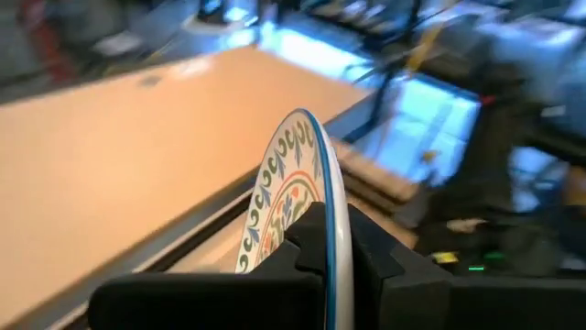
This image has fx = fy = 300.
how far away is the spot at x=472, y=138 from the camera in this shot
About 56 cm
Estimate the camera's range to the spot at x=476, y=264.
About 44 cm
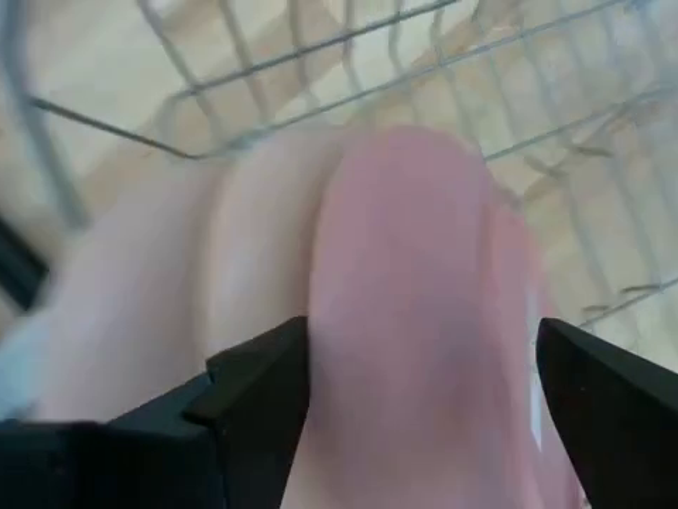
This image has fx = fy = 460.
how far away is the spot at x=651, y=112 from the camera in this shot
About 30 cm
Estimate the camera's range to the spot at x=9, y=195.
About 27 cm
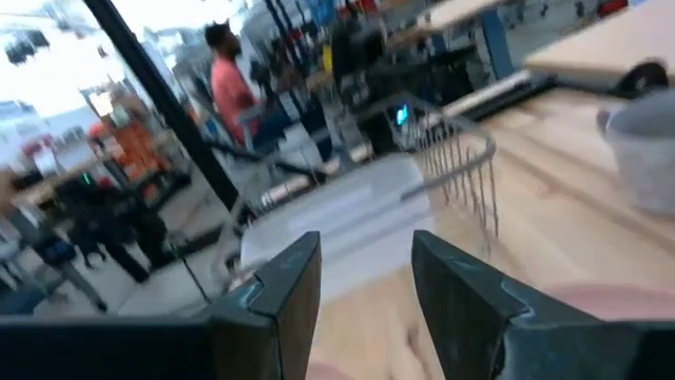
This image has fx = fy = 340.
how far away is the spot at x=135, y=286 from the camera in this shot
About 272 cm
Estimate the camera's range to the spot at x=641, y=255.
About 31 cm
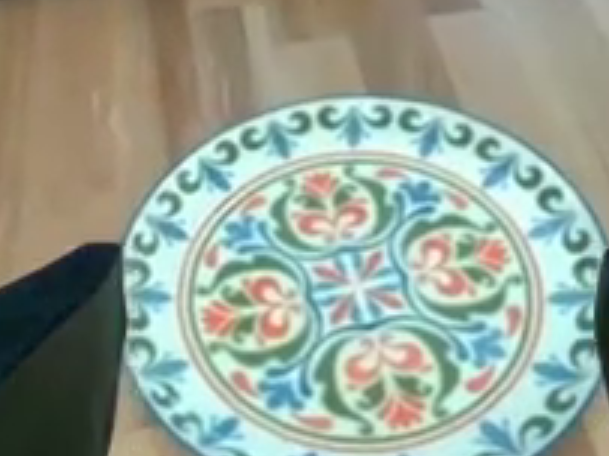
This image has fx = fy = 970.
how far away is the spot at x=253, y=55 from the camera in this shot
About 53 cm
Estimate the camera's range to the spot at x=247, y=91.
About 51 cm
